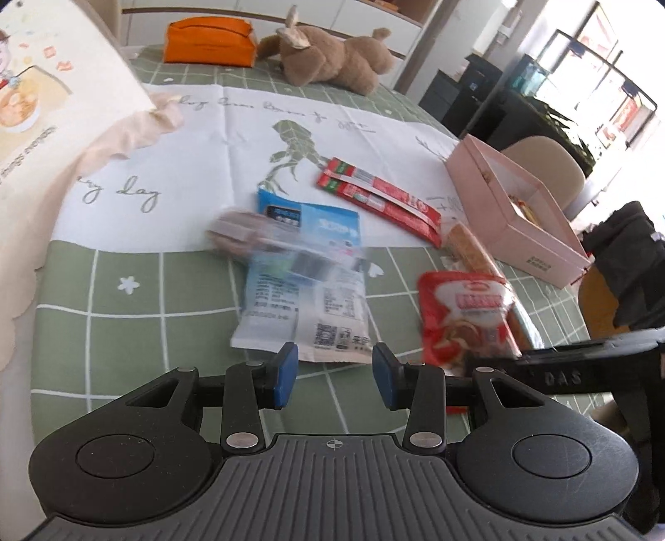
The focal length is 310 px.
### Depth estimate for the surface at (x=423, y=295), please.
Approx. 24.1 cm.

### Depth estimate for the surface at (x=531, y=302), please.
Approx. 32.7 cm.

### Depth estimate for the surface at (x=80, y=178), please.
Approx. 17.4 cm.

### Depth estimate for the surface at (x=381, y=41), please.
Approx. 47.2 cm.

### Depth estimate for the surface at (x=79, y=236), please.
Approx. 15.7 cm.

